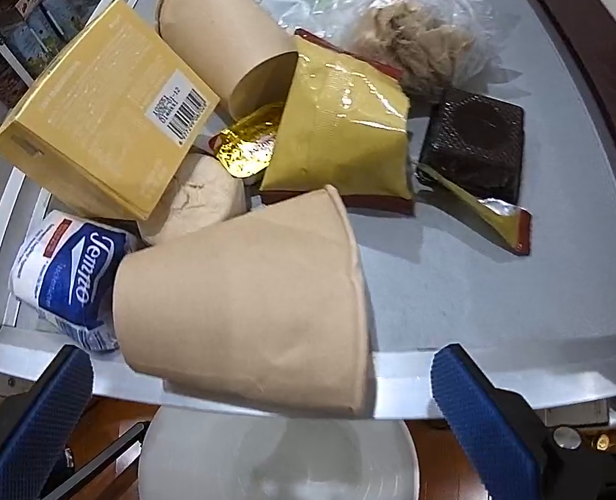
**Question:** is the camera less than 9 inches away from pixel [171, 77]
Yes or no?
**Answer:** yes

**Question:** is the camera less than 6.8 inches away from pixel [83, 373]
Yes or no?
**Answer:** yes

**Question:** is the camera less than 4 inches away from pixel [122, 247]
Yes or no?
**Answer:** no

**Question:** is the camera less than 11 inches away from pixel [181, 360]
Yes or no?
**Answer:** yes

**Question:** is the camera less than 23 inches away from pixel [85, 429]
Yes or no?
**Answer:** no

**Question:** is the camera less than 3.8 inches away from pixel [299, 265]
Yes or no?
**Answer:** no

